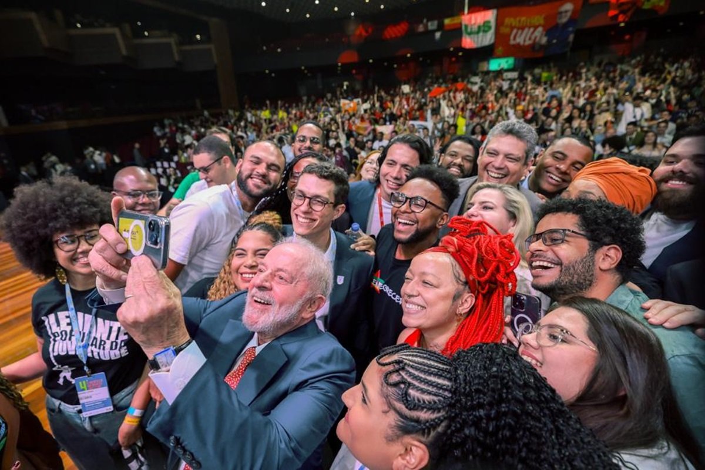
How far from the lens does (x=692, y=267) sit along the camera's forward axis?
1445mm

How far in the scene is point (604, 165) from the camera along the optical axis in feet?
7.18

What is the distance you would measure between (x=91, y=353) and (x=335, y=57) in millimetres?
14883

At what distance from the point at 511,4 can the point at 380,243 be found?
502 inches

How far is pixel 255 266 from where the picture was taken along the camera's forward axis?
6.17 ft

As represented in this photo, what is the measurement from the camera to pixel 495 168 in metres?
2.66

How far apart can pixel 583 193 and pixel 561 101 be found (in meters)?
9.29

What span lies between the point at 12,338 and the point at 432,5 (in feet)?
50.0

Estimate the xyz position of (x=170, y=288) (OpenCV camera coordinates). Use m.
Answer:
(-0.48, 0.14, 0.92)

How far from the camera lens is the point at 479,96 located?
12.3 meters

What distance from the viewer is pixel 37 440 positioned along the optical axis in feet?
5.41

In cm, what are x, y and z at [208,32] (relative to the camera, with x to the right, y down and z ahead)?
(-428, -603, 1037)

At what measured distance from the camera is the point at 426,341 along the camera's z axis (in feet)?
5.16

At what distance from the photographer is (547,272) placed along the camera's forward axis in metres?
1.55

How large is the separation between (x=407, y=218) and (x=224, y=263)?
125 cm

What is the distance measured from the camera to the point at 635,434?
3.21ft

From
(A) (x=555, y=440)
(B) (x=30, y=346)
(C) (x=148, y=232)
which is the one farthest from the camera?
(B) (x=30, y=346)

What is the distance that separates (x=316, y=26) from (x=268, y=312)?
14350 mm

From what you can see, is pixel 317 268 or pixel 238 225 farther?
pixel 238 225

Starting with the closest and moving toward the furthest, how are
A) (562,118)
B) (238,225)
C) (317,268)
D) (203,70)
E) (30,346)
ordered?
(317,268)
(238,225)
(30,346)
(562,118)
(203,70)

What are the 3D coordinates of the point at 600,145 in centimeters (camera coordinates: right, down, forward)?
(468, -169, 658)

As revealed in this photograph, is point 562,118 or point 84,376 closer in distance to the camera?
point 84,376

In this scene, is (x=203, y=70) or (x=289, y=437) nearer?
(x=289, y=437)
